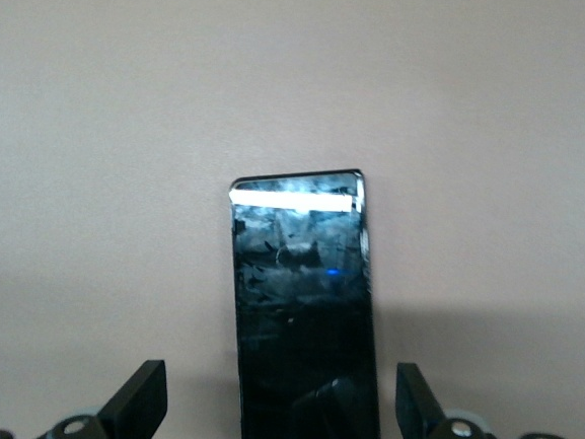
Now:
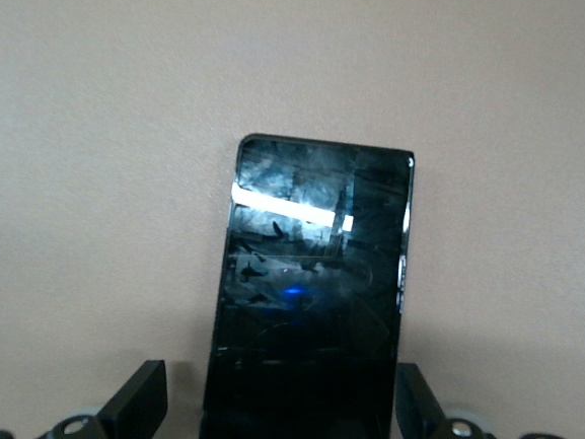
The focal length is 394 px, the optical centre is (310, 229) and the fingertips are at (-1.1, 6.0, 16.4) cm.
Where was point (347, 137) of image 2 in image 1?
[310, 164]
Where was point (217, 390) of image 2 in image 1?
[246, 368]
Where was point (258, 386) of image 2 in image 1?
[274, 360]
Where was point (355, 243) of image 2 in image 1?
[327, 246]
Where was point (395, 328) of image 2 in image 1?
[368, 306]
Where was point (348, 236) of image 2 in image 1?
[321, 242]
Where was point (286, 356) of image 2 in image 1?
[292, 337]
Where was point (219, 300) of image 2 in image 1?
[236, 304]
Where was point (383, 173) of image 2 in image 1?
[339, 189]
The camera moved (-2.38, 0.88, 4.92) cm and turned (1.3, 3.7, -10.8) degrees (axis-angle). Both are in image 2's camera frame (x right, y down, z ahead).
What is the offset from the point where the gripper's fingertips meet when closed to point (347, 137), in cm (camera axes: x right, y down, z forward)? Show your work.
Match in image 1: (310, 164)
Lens distortion: small
Without the rotation = (310, 164) rotated by (-1.3, -3.7, 10.8) degrees = (296, 172)
Parallax in x = 296 - 347 = -51 px
Pixels from centre = 296 - 310 = -14 px
Depth = (focal length · move right - pixels from centre · move ahead) / parallax = (394 · (-2.38) - (-14) · 4.92) / (-51) = (-937.72 - (-68.88)) / (-51) = -868.84 / (-51) = 17.0 cm
Right of the camera = (x - centre x) · depth / focal length = (347 - 310) · 17.0 / 394 = 1.6 cm
Down from the camera = (y - centre y) · depth / focal length = (137 - 229) · 17.0 / 394 = -4.0 cm
From the fingertips = (right, down, depth) - fingertips = (1.6, -4.0, 17.0) - (-1.1, 6.0, 16.4) = (2.7, -10.0, 0.6) cm
Between the fingers? no
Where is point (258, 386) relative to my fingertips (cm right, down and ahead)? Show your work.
Match in image 1: (274, 360)
Lens distortion: small
Without the rotation = (274, 360) rotated by (-1.3, -3.7, 10.8) degrees = (223, 360)
Parallax in x = 223 - 258 = -35 px
Pixels from centre = 223 - 310 = -87 px
Depth = (focal length · move right - pixels from centre · move ahead) / parallax = (394 · (-2.38) - (-87) · 4.92) / (-35) = (-937.72 - (-428.04)) / (-35) = -509.68 / (-35) = 14.6 cm
Right of the camera = (x - centre x) · depth / focal length = (258 - 310) · 14.6 / 394 = -1.9 cm
Down from the camera = (y - centre y) · depth / focal length = (386 - 229) · 14.6 / 394 = 5.8 cm
From the fingertips = (right, down, depth) - fingertips = (-1.9, 5.8, 14.6) - (-1.1, 6.0, 16.4) = (-0.8, -0.2, -1.8) cm
Between the fingers? yes
